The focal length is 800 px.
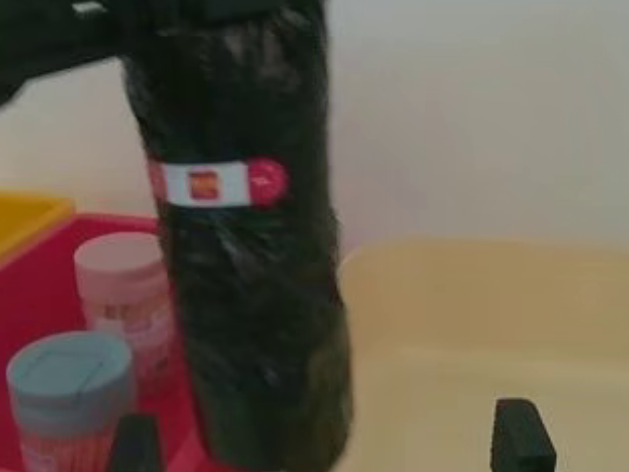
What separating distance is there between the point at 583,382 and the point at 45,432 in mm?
298

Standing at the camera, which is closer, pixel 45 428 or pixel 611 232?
pixel 45 428

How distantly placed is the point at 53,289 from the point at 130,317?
0.09m

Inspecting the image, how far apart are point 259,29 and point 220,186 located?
0.04 m

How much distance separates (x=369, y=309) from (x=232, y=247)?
26.7 centimetres

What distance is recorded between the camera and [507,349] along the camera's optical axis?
1.532ft

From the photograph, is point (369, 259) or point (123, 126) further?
point (123, 126)

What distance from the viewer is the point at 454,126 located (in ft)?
1.58

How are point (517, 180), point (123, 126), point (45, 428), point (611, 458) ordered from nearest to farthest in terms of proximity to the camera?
point (45, 428) → point (611, 458) → point (517, 180) → point (123, 126)

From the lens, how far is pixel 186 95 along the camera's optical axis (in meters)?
0.18

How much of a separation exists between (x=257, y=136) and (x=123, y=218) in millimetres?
325

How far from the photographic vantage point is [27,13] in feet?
0.50

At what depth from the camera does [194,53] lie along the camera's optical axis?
0.17m

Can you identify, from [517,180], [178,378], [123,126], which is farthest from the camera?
[123,126]

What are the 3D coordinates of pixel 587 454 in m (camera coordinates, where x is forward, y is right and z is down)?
(0.398, 0.138, 0.111)

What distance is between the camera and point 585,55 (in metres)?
0.44

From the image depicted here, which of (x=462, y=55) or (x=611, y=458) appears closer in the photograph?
(x=611, y=458)

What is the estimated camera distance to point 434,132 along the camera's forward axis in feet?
1.60

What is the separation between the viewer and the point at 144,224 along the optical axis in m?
0.48

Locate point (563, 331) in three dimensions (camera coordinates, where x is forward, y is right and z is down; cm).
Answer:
(45.7, 14.3, 5.5)

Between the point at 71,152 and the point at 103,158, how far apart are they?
1.01 inches

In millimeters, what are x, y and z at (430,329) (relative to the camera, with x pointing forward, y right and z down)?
(471, 69, 56)

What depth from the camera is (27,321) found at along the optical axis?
1.472ft
